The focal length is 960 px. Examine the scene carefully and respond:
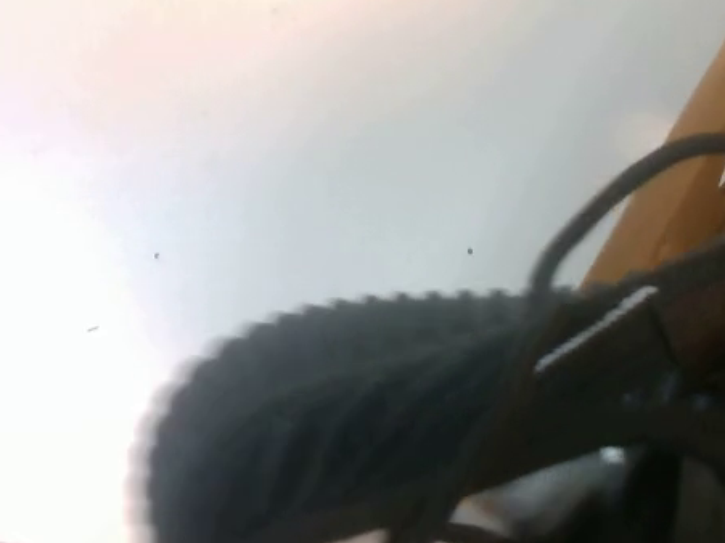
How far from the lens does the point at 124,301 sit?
0.514m

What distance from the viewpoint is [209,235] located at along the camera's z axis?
50.7 centimetres

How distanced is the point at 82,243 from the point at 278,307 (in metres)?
0.126

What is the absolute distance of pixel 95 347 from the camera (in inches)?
20.16

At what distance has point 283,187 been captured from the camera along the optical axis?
499mm

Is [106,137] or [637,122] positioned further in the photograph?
[106,137]

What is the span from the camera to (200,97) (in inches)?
21.01

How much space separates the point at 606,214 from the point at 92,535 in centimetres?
29.3

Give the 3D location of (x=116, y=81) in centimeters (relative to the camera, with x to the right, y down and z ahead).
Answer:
(-13.7, -10.6, 55.7)

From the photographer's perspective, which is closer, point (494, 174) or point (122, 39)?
point (494, 174)

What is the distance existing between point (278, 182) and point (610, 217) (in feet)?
0.564

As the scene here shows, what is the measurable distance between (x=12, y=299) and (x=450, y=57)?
271 millimetres

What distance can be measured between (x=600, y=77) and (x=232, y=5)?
0.210m

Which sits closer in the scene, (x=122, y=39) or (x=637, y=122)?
(x=637, y=122)

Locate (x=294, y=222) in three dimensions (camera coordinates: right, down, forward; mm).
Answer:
(-34, -25, 490)

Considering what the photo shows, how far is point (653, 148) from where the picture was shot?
43.4 cm

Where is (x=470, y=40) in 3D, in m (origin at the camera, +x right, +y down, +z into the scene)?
(0.053, -0.114, 0.484)

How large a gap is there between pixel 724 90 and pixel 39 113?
1.318 feet

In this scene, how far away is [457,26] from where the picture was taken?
489mm

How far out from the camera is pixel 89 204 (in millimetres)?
540

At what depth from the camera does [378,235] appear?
47.2cm
